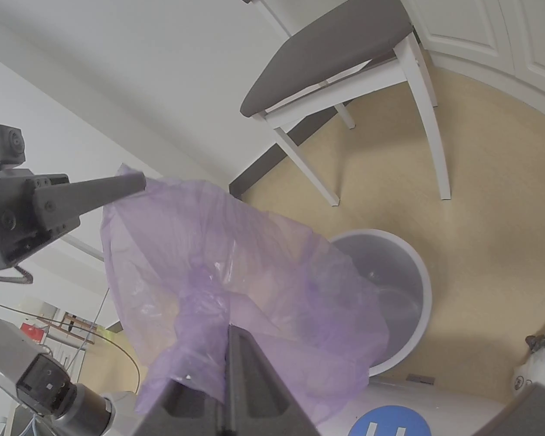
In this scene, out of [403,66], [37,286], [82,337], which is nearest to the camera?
[403,66]

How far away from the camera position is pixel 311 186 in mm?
882

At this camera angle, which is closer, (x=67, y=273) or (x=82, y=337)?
(x=67, y=273)

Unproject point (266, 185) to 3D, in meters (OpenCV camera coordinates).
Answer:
(-0.027, -0.158, 1.086)

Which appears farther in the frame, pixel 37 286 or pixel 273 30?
pixel 37 286

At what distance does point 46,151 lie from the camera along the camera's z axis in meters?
0.53

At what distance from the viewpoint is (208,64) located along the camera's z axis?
75.6 centimetres

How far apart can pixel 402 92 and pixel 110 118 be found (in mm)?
1143

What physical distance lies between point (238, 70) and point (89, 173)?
2.356 feet

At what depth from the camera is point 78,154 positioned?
1.925 ft

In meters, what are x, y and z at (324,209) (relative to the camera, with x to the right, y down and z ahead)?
(0.178, -0.027, 0.781)

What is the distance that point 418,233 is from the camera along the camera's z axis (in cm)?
53.7

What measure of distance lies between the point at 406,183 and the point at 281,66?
1.527ft

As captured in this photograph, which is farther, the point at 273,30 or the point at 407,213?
the point at 273,30

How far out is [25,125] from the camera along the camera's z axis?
0.44m

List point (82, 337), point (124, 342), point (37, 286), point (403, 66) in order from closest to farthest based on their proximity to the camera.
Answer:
point (403, 66)
point (37, 286)
point (124, 342)
point (82, 337)

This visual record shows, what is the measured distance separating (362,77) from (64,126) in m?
0.86

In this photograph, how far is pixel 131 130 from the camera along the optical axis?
28.42 inches

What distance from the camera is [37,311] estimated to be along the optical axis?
1254 millimetres

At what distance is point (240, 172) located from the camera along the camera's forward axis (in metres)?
1.11

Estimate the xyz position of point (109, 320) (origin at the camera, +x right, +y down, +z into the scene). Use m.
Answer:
(-1.026, 0.685, 1.123)

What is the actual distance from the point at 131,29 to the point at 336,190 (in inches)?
38.79

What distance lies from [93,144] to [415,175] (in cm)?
103.0
